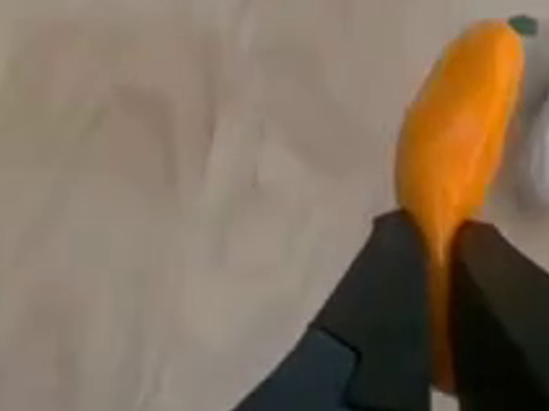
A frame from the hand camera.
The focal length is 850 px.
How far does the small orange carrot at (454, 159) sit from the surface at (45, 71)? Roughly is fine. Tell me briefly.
Approximately 106 millimetres.

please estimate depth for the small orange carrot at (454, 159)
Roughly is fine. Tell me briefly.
It's roughly 108 millimetres from the lens.

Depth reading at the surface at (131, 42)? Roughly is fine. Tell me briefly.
185 millimetres, roughly.

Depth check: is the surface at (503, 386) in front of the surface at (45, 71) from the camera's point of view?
yes

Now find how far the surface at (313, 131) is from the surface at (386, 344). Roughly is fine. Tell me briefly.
104 millimetres or so.

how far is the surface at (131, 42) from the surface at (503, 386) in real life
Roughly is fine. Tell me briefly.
Approximately 132 millimetres.

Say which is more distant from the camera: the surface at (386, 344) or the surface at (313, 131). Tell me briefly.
That would be the surface at (313, 131).

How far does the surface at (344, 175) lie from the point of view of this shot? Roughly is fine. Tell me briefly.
Depth: 168 millimetres.

